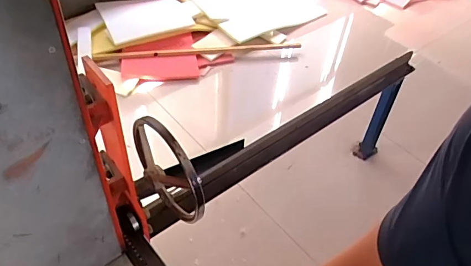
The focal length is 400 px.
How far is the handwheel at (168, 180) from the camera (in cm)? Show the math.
Opposite edges: (136, 120), (199, 220)
True span ~ 23.7 cm
Apparent span = sqrt((199 - 136)**2 + (220 - 120)**2) = 118 px
Depth = focal length * true span / apparent span = 400 * 23.7 / 118 = 80.3 cm
